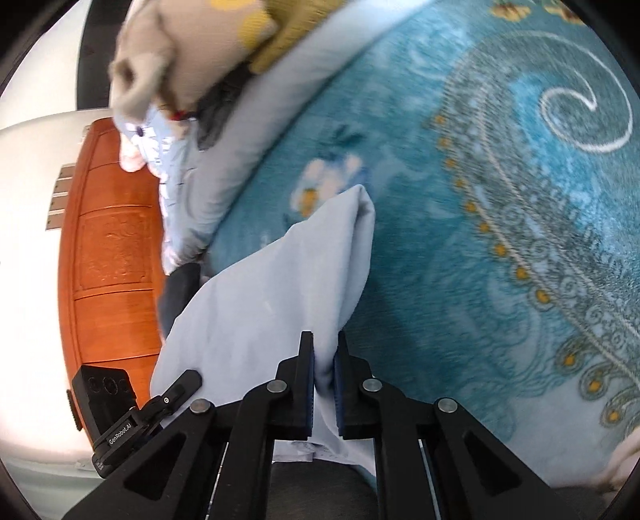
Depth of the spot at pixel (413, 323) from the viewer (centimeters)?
Approximately 14.4 centimeters
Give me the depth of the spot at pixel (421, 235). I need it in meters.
Approximately 0.136 meters
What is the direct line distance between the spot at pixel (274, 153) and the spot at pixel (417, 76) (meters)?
Approximately 0.188 meters
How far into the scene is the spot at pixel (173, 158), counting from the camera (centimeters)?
Approximately 48.7 centimeters
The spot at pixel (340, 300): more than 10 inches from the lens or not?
No
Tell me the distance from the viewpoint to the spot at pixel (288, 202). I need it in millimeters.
Approximately 245 millimeters
